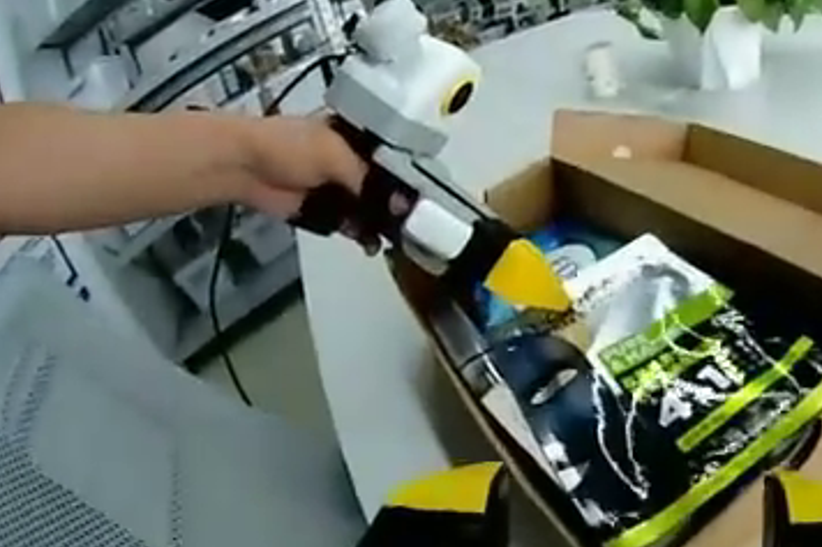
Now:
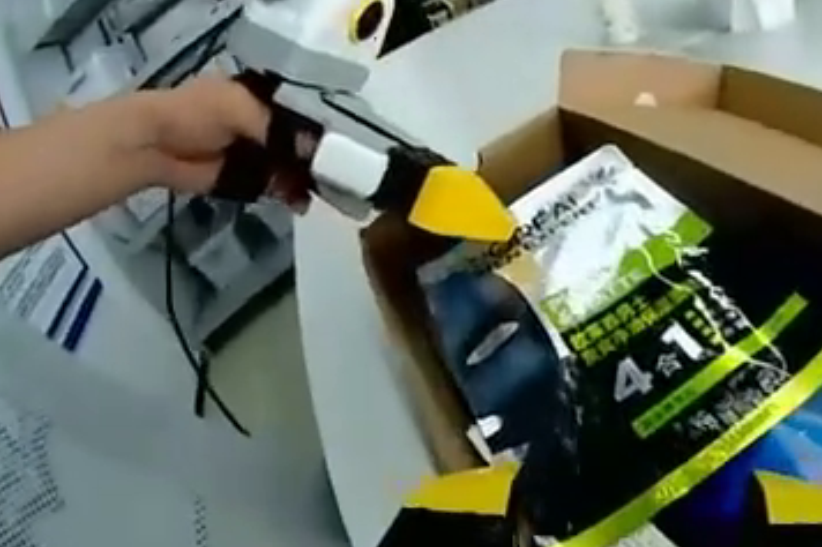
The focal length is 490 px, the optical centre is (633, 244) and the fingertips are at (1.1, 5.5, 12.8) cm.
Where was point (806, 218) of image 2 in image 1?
[754, 253]
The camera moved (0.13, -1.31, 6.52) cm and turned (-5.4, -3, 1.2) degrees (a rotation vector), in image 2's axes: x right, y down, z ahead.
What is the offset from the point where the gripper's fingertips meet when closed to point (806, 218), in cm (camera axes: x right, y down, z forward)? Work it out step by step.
Match in image 1: (754, 253)
Lens distortion: too large to triangulate
Depth ≈ 17.7 cm
Right of the camera ≈ 6.6 cm
Down from the camera ≈ -1.0 cm
Offset = (right, down, depth) − fingertips = (6.6, -1.0, 17.7) − (1.1, 5.5, 12.8) = (5.5, -6.5, 4.9) cm
Between the fingers? no
